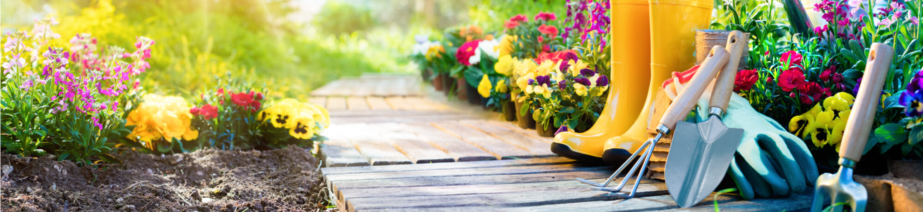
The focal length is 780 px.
Is the pair of gloves near x=762, y=152 at less than 0.5m from the camera?
A) Yes
B) No
B

Which one is closer to the lens, the metal rake tine near x=616, y=170 or the wooden tool handle near x=866, y=101, in this image?
A) the metal rake tine
B) the wooden tool handle
B

Work out how far the small hand fork near x=669, y=120 is from the camera's viewpoint.
A) 0.596m
B) 0.174m
C) 0.322m
D) 1.103m
D

